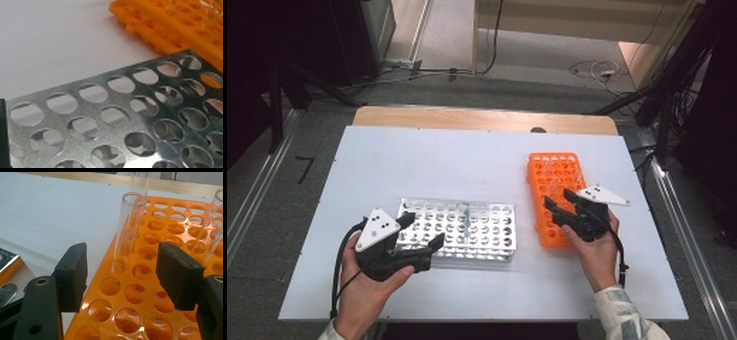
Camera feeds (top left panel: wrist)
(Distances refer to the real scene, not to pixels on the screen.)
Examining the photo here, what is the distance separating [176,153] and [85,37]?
24.2 centimetres

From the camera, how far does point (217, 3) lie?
0.423 meters

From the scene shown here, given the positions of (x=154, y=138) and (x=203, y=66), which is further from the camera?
(x=203, y=66)

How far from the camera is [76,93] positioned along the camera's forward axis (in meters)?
0.209

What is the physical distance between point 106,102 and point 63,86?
2.9cm

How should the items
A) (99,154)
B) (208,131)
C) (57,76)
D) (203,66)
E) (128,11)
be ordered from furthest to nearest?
(128,11), (57,76), (203,66), (208,131), (99,154)

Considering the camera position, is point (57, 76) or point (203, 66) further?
point (57, 76)

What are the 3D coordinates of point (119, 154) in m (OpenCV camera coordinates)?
(0.004, 0.038, 0.179)

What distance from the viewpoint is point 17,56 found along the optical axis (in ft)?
1.138

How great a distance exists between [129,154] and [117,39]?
25.1 centimetres

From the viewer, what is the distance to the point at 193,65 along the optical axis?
278mm

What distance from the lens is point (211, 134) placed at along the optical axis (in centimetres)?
20.8

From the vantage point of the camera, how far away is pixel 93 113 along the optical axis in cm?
19.9

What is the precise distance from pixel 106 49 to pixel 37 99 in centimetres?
20.1

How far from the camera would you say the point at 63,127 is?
7.29 inches

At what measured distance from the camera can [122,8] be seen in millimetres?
431

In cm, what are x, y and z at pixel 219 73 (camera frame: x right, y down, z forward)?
(8.2, -0.8, 26.2)

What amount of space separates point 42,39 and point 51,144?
0.227 metres

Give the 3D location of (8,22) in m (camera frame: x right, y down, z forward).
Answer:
(-0.121, -0.071, 0.392)

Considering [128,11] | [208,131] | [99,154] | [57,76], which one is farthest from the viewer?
[128,11]

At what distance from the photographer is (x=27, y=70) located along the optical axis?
33.3 centimetres
